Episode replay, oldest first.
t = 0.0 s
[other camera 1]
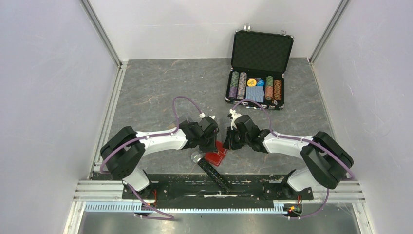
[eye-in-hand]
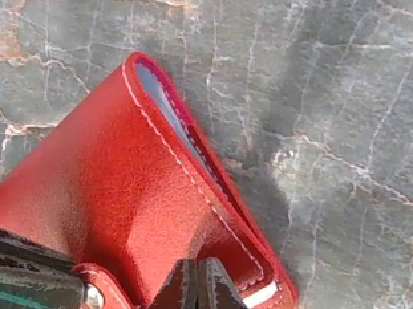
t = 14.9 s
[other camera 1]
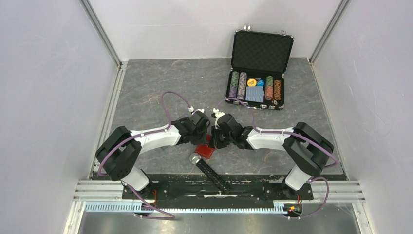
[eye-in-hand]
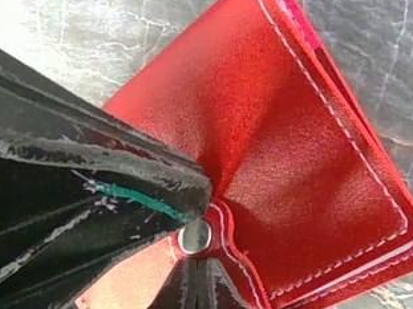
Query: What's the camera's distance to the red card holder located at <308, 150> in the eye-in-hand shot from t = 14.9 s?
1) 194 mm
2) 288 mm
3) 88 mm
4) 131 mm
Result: 4
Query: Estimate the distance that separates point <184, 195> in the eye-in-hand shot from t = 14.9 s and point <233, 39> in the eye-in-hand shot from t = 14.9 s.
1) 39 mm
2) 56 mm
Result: 1
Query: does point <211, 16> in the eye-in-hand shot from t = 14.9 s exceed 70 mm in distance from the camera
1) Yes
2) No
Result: 1
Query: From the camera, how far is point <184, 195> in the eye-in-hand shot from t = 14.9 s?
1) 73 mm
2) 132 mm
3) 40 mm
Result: 2
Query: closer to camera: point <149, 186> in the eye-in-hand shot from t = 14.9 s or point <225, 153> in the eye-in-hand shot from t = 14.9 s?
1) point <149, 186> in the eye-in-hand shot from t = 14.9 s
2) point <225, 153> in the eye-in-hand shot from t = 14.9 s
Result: 1
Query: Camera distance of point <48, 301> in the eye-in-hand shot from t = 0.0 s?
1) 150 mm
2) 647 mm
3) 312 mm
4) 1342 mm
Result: 1
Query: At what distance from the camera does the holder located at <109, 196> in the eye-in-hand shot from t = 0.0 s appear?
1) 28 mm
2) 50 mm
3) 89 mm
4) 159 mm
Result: 4
